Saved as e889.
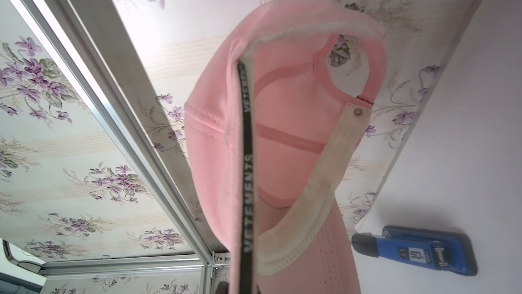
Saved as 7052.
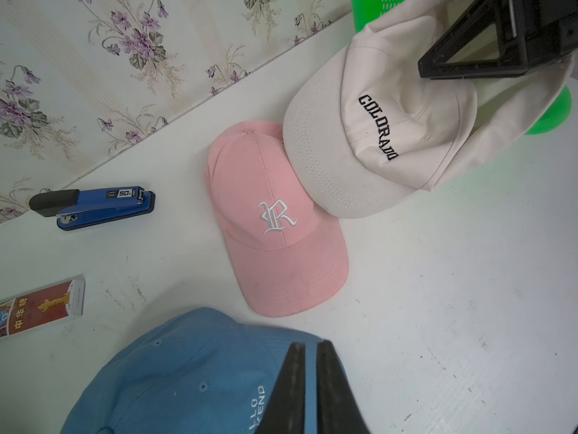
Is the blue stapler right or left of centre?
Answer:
Left.
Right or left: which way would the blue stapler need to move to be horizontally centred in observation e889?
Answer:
Left.
